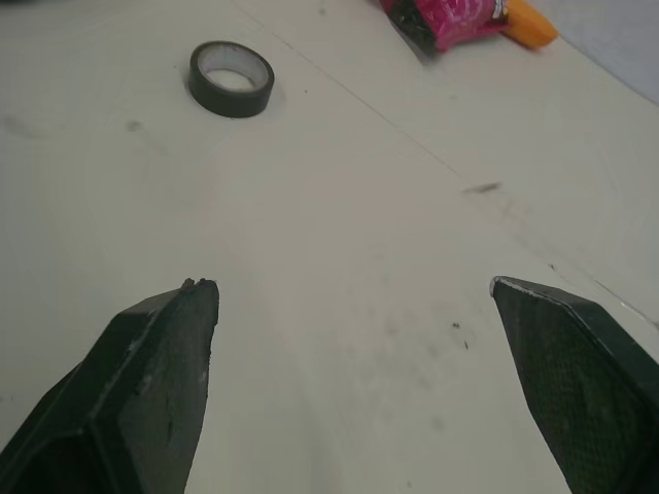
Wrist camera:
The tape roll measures forty-eight millimetres across.
